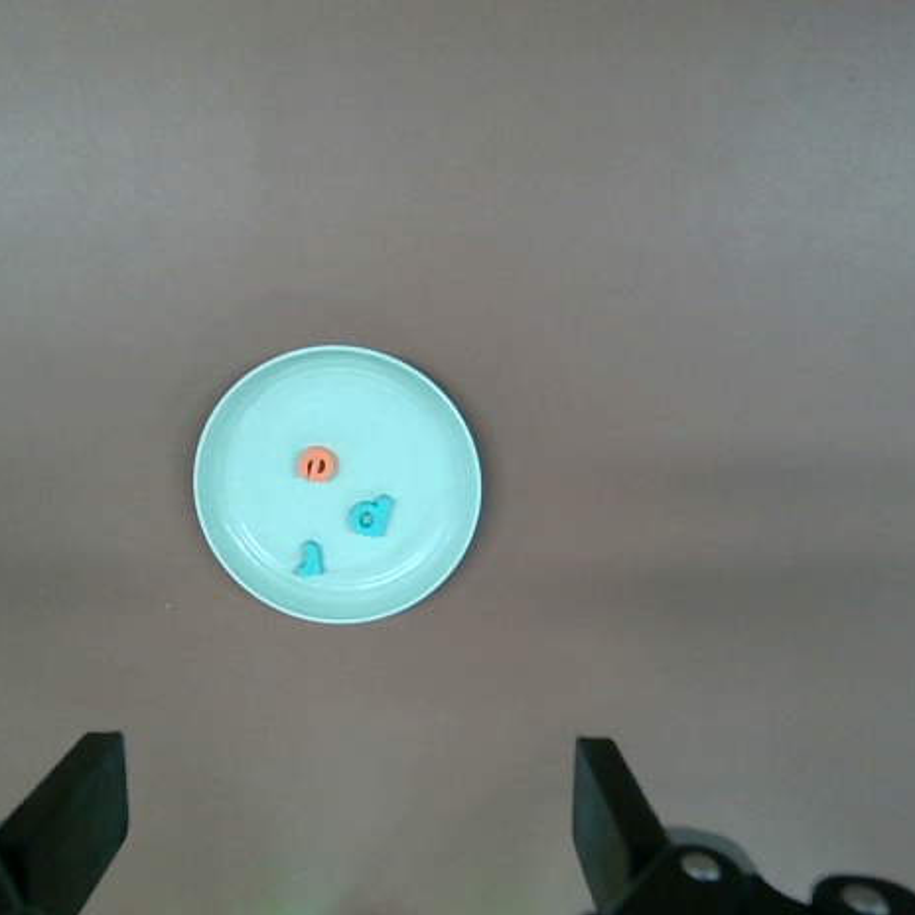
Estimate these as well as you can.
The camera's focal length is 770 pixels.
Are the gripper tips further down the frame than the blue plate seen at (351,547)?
Yes.
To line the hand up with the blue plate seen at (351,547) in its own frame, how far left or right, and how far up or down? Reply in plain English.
The gripper should go 2.6 cm left and 3.8 cm down.
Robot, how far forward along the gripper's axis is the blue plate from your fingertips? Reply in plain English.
Approximately 39.3 cm.
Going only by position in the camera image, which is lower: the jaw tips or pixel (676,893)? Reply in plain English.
In the camera image, pixel (676,893) appears lower than the jaw tips.
